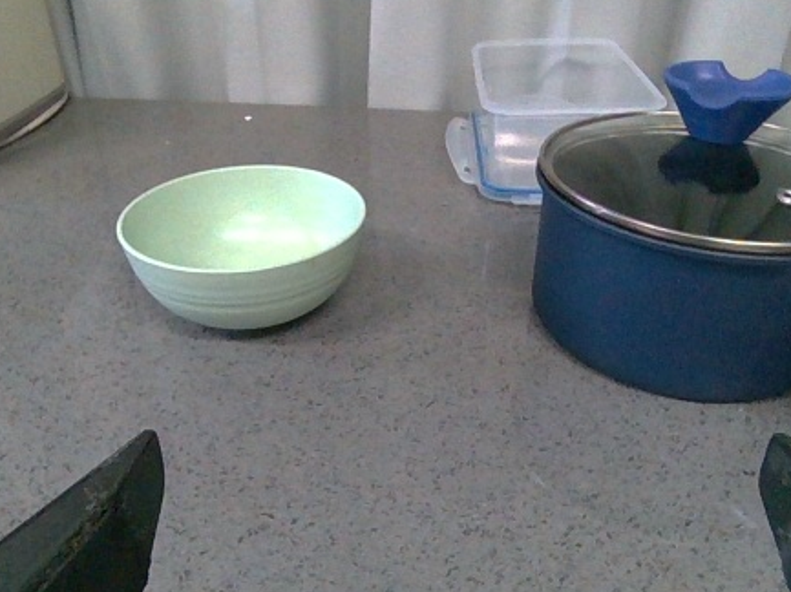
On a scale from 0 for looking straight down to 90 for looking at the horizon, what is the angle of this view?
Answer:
About 59 degrees
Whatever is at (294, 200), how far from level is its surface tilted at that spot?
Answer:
About 69 degrees
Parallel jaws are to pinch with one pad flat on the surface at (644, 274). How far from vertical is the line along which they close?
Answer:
About 83 degrees
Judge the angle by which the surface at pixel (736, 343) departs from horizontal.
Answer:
About 84 degrees
